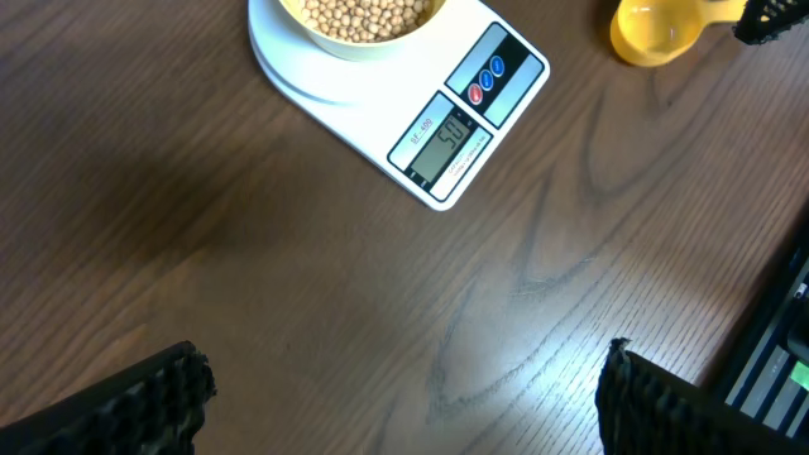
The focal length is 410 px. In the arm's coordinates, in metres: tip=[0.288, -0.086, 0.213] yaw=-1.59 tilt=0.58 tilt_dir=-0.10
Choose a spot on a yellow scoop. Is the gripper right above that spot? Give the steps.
Yellow scoop: pixel (659, 25)
Spot straight below the gripper: (390, 307)
Gap right in the image ≈ 0.218 m
Gap up in the image ≈ 0.231 m
Image right, in the arm's axes = (cos(yaw), sin(yaw)) = (cos(-1.59), sin(-1.59)) = (-0.019, -1.000)
Image up, in the arm's axes = (-sin(yaw), cos(yaw)) = (1.000, -0.019)
Move = gap right × image right + gap up × image up = 0.218 × (-0.019, -1.000) + 0.231 × (1.000, -0.019) = (0.227, -0.222) m
New position = tip + move = (0.288, -0.086) + (0.227, -0.222) = (0.515, -0.308) m
Length of the move = √(0.227² + (-0.222)²) = 0.318 m
Lined up (within 0.02 m)? 0.318 ≥ 0.02, so no
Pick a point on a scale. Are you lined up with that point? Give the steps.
Scale: pixel (425, 106)
Spot straight below the gripper: (390, 307)
Gap right in the image ≈ 0.023 m
Gap up in the image ≈ 0.149 m
Image right, in the arm's axes = (cos(yaw), sin(yaw)) = (cos(-1.59), sin(-1.59)) = (-0.019, -1.000)
Image up, in the arm's axes = (-sin(yaw), cos(yaw)) = (1.000, -0.019)
Move = gap right × image right + gap up × image up = 0.023 × (-0.019, -1.000) + 0.149 × (1.000, -0.019) = (0.149, -0.026) m
New position = tip + move = (0.288, -0.086) + (0.149, -0.026) = (0.437, -0.112) m
Length of the move = √(0.149² + (-0.026)²) = 0.151 m
Lined up (within 0.02 m)? 0.151 ≥ 0.02, so no
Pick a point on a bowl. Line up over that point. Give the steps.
Bowl: pixel (352, 51)
Spot straight below the gripper: (390, 307)
Gap right in the image ≈ -0.028 m
Gap up in the image ≈ 0.165 m
Image right, in the arm's axes = (cos(yaw), sin(yaw)) = (cos(-1.59), sin(-1.59)) = (-0.019, -1.000)
Image up, in the arm's axes = (-sin(yaw), cos(yaw)) = (1.000, -0.019)
Move = gap right × image right + gap up × image up = -0.028 × (-0.019, -1.000) + 0.165 × (1.000, -0.019) = (0.166, 0.025) m
New position = tip + move = (0.288, -0.086) + (0.166, 0.025) = (0.454, -0.061) m
Length of the move = √(0.166² + 0.025²) = 0.168 m
Lined up to begin with (within 0.02 m)? 0.168 ≥ 0.02, so no
